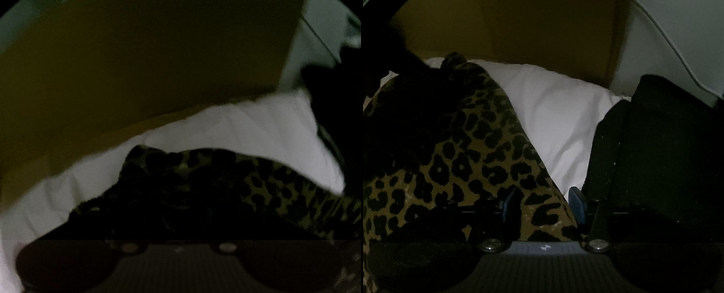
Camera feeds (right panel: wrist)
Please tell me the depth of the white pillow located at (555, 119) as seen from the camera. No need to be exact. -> Estimated at 10 inches.
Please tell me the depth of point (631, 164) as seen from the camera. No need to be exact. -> Estimated at 7 inches.
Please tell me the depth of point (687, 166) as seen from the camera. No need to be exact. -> Estimated at 7 inches.
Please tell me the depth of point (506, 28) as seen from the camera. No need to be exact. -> Estimated at 11 inches.
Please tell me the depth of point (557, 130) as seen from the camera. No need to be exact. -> Estimated at 10 inches.
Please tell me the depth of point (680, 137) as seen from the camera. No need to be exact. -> Estimated at 8 inches.
